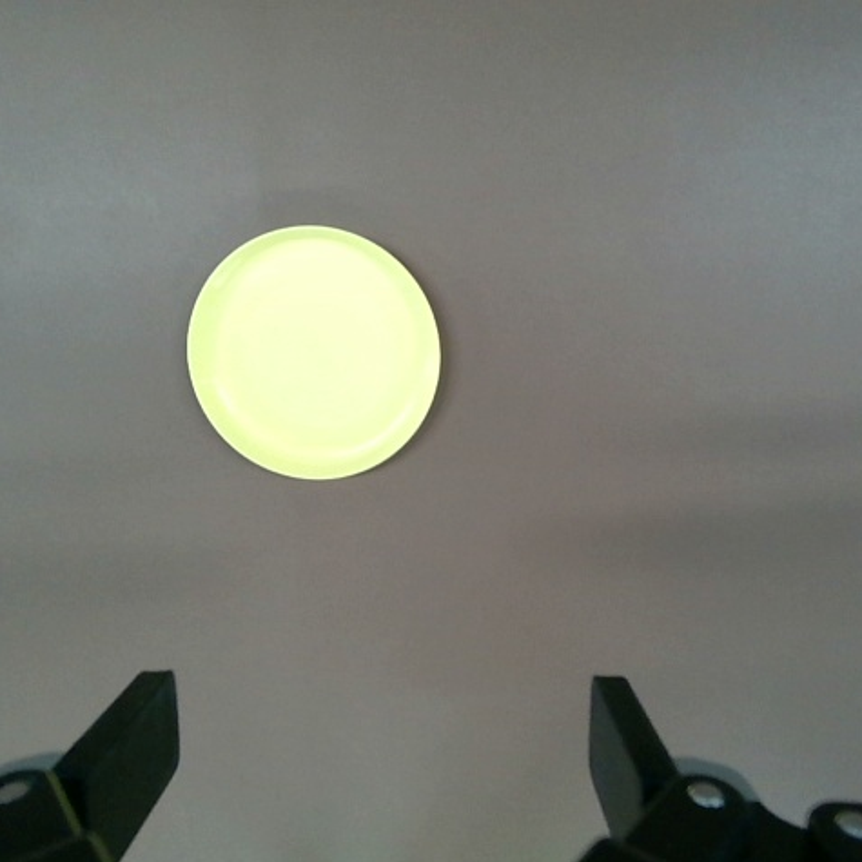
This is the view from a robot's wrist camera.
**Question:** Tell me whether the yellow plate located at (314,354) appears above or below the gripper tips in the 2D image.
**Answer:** Above.

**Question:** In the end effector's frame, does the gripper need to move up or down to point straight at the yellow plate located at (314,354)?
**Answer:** Up.

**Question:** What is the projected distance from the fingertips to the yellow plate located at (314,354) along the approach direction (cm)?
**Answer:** About 37.0 centimeters.

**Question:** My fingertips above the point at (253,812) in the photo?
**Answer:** Yes.

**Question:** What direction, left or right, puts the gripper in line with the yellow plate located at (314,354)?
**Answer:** Left.

